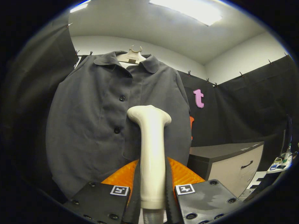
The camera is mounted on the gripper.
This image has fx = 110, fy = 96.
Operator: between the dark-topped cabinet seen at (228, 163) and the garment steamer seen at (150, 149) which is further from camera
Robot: The dark-topped cabinet
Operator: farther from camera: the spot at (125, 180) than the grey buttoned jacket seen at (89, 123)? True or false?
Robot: False
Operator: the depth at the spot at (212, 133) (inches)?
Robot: 47.8in
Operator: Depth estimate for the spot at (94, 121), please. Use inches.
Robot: 9.7in
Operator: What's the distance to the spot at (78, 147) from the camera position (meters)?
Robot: 0.204m
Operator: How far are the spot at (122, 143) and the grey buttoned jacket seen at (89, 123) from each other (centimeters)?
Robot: 10.3cm
